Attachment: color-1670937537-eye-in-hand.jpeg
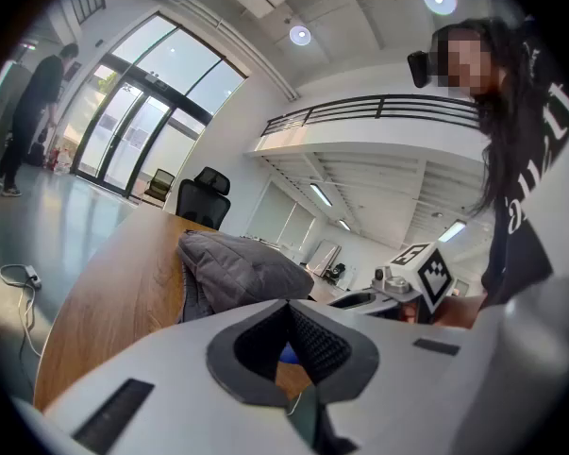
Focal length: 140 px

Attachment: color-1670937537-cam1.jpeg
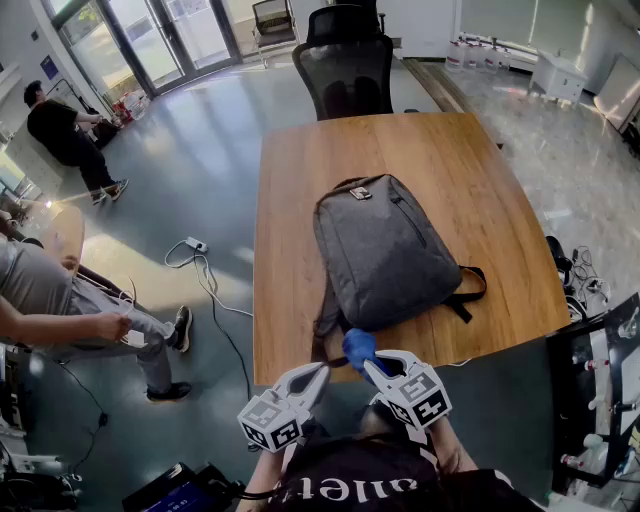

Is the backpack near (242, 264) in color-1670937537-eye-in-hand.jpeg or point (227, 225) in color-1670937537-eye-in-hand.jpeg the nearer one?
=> Looks like the backpack near (242, 264) in color-1670937537-eye-in-hand.jpeg.
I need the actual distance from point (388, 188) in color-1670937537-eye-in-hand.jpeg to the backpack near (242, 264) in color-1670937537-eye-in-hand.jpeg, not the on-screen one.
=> Around 315 centimeters, point to point.
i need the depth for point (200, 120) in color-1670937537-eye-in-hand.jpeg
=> I'd estimate 285 centimeters.
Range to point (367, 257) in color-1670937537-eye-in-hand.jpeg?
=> I'd estimate 517 centimeters.
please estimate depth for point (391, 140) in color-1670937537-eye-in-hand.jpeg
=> 129 centimeters or so.
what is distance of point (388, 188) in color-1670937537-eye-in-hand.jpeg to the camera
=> Depth: 241 centimeters.
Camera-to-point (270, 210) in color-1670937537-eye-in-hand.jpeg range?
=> Close to 483 centimeters.
